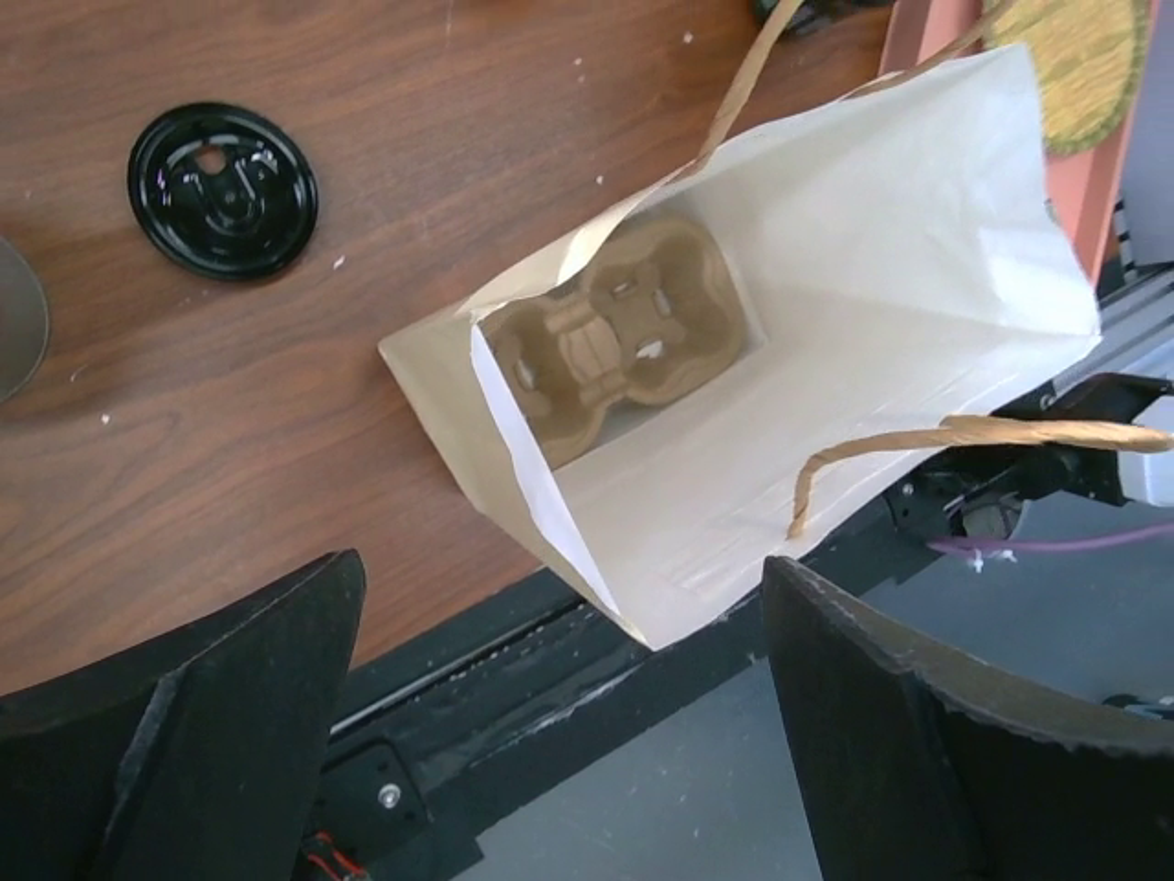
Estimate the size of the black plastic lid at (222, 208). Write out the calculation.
Physical span ≈ 8.7 cm
Endpoints: (222, 105), (222, 278)
Apparent span = 278 − 105 = 173 px
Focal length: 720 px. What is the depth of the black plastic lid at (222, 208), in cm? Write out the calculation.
Distance from the camera = focal length × physical span / apparent span = 720 × 8.7 / 173 = 36.2 cm
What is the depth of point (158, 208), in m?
0.363
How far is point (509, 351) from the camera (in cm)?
45.6
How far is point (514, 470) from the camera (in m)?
0.197
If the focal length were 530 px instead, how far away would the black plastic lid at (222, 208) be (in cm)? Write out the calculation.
Distance from the camera = focal length × physical span / apparent span = 530 × 8.7 / 173 = 26.7 cm
